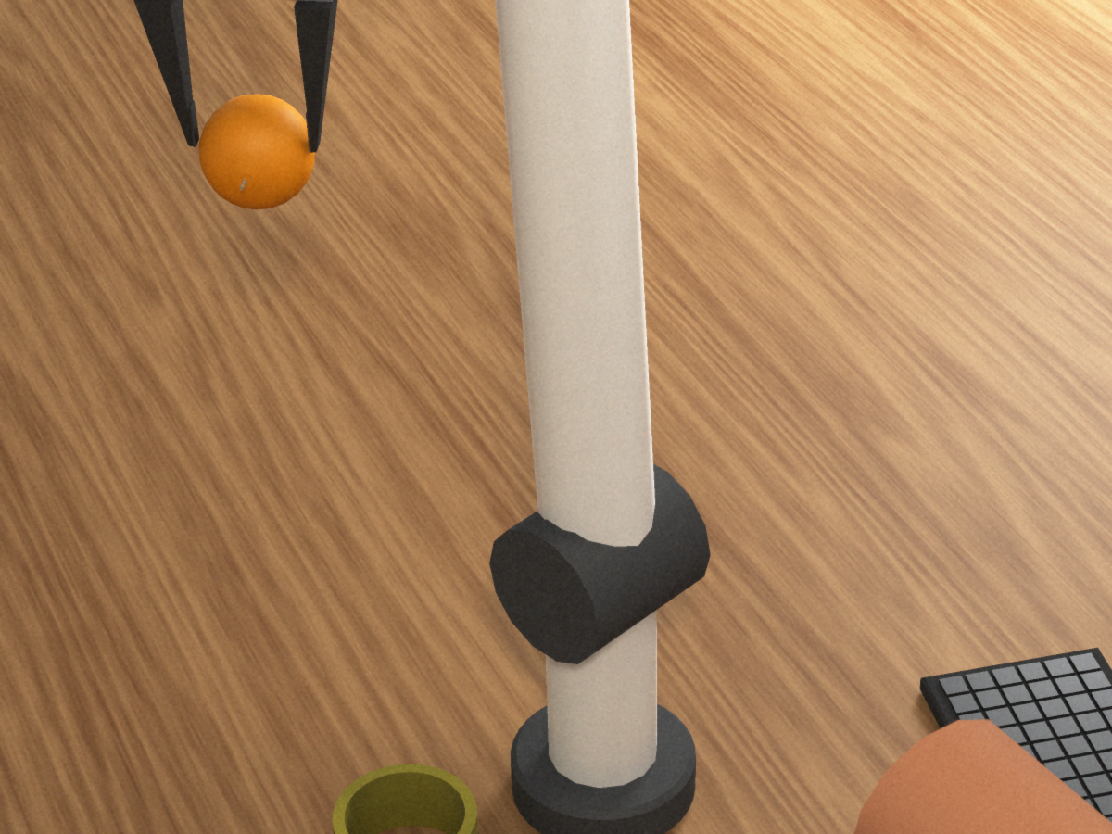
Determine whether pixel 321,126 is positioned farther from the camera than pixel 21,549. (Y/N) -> N
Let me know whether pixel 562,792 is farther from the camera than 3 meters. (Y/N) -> N
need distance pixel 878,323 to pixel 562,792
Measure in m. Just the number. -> 0.65
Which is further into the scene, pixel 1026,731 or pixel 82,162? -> pixel 82,162
